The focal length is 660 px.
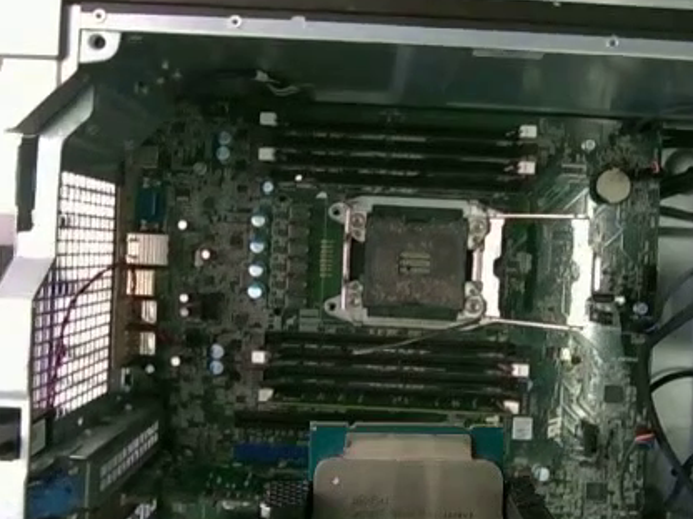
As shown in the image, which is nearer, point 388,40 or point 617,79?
point 388,40

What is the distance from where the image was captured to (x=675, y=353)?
1.304 ft

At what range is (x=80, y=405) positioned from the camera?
0.323 metres

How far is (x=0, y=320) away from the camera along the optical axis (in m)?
0.242

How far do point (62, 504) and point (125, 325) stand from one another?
0.382 feet

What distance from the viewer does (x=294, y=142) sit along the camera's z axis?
0.381 meters

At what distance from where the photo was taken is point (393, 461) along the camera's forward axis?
148 millimetres

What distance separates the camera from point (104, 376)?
13.90 inches

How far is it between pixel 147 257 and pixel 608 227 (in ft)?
0.866

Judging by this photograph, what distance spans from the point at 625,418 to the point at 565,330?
0.064 metres

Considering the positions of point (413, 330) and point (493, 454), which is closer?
point (493, 454)

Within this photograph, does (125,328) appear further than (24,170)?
Yes

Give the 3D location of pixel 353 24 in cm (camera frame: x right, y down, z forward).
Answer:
(0.3, -8.5, 23.8)

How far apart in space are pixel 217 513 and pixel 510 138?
27.8 cm

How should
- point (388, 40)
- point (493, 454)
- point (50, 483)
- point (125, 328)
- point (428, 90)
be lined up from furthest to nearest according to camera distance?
point (125, 328) → point (428, 90) → point (50, 483) → point (388, 40) → point (493, 454)

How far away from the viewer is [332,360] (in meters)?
0.388

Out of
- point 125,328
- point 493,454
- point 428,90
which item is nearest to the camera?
point 493,454

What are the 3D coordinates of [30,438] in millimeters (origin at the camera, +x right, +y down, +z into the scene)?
(-116, 66, 247)

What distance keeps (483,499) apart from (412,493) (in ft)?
0.052

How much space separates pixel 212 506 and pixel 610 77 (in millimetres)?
316

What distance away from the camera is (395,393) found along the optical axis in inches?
15.29

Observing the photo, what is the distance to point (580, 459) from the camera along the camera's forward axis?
1.271ft

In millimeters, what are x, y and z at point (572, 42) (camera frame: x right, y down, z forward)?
(82, -79, 236)
